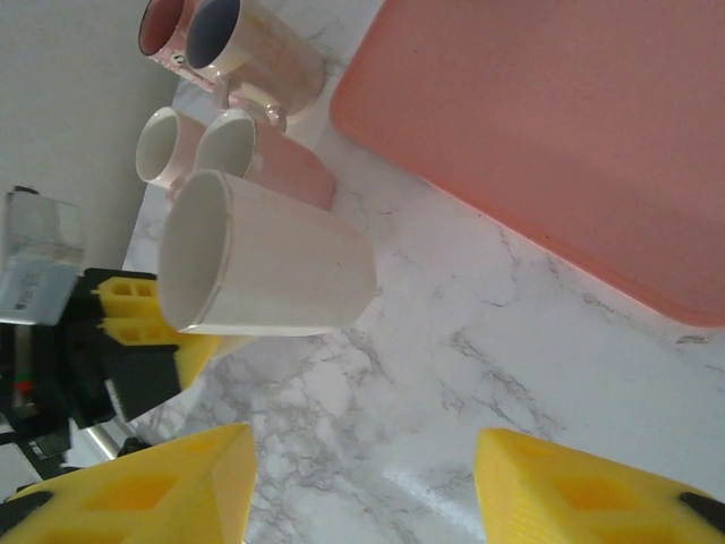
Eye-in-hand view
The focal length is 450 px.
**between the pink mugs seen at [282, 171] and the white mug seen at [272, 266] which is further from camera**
the pink mugs

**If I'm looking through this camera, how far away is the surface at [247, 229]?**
21.2 cm

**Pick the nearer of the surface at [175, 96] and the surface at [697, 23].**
the surface at [697, 23]

